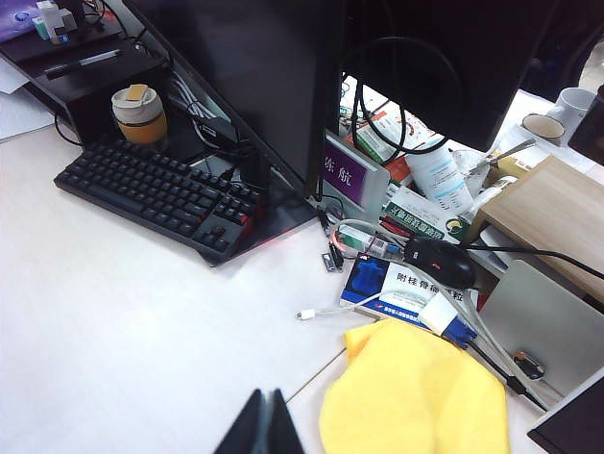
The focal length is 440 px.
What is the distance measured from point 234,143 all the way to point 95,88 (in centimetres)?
26.9

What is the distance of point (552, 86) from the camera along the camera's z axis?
1.532 metres

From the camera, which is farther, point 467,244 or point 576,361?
point 467,244

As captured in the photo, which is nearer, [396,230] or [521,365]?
[521,365]

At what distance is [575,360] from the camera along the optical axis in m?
0.535

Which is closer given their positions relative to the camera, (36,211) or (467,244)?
(467,244)

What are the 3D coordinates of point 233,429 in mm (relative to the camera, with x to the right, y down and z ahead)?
(-82, 243, 530)

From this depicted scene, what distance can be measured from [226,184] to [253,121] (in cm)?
26.5

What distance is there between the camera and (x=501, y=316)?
595mm

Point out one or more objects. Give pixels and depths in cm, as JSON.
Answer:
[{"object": "black mouse", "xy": [438, 262], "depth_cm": 65.6}, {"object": "small blue-and-white box", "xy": [398, 289], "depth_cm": 65.9}]

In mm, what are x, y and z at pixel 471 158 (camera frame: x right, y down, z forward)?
(296, -120, 762)

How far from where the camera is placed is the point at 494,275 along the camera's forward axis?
2.100 ft

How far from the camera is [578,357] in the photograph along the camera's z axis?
1.734 ft

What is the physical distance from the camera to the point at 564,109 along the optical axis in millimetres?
864

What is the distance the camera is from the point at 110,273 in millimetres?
684

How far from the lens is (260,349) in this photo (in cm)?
61.1

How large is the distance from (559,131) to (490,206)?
0.331m

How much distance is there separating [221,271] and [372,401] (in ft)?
0.998
